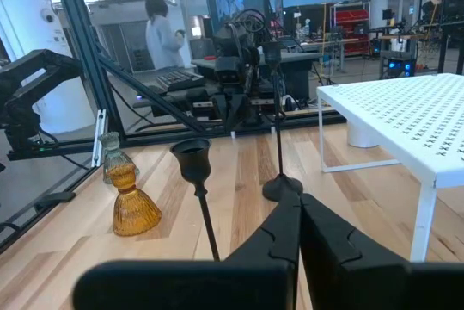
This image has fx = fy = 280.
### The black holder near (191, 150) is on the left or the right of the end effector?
Left.

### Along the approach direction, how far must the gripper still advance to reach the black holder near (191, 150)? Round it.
0.11 m.

